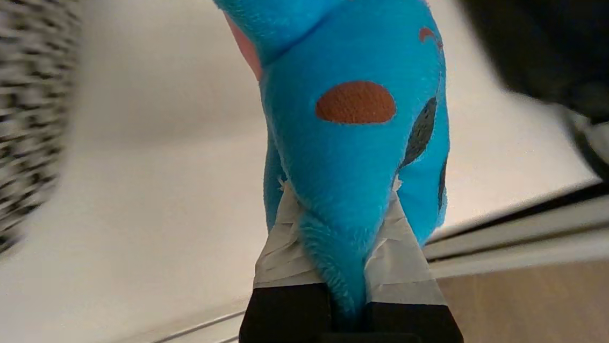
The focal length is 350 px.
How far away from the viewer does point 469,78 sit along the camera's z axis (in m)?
0.443

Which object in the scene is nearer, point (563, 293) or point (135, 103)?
point (135, 103)

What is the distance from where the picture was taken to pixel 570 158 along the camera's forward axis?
45.5 cm

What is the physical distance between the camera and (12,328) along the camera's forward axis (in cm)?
19.8

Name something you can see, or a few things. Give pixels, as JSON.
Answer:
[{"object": "teal-blue plush toy", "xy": [353, 130]}]

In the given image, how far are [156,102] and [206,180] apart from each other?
8.0 cm

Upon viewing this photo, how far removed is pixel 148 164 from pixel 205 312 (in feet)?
0.387

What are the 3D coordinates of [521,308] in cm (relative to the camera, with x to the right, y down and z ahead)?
(62.8, 39.8, 99.8)

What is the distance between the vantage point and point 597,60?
1.326 feet

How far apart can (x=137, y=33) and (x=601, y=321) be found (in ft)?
4.785

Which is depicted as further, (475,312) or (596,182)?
(475,312)

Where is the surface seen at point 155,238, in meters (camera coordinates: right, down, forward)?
(-0.107, 0.048, 0.245)

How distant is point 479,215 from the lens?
35.8 centimetres

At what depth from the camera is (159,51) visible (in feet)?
1.021

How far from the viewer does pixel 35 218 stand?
0.738 ft

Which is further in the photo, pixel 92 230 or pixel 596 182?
pixel 596 182

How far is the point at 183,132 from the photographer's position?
0.940 feet

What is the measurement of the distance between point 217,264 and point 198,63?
0.182 m
